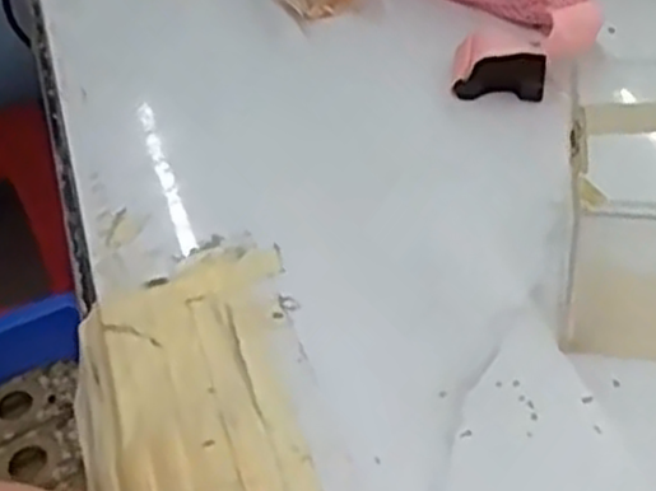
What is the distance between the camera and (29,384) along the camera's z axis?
27.97 inches

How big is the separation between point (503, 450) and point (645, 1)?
0.297 meters

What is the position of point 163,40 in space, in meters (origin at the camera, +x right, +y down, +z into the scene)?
(-0.091, -0.114, 0.533)

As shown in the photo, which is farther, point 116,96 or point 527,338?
point 116,96

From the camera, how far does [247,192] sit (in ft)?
1.412

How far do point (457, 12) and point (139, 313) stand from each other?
0.850 ft

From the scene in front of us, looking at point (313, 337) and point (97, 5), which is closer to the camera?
point (313, 337)

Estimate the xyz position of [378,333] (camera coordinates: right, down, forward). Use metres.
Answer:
(0.020, 0.034, 0.368)

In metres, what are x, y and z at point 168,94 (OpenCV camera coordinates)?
(-0.081, -0.077, 0.491)

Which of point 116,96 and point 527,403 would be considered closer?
point 527,403

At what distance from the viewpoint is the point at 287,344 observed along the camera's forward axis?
1.212 ft

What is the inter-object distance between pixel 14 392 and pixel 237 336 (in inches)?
15.50

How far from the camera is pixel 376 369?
357 millimetres

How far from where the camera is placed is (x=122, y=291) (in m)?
0.392

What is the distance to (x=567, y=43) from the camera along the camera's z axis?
0.443 m

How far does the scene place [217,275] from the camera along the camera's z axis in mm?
400

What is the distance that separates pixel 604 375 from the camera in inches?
13.59

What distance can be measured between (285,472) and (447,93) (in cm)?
22.6

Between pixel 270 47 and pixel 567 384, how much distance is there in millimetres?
266

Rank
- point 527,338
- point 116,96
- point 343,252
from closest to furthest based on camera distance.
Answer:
point 527,338, point 343,252, point 116,96

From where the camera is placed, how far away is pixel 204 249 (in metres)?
0.408

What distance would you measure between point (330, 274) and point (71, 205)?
0.131 metres

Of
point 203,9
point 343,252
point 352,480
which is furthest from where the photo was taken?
point 203,9
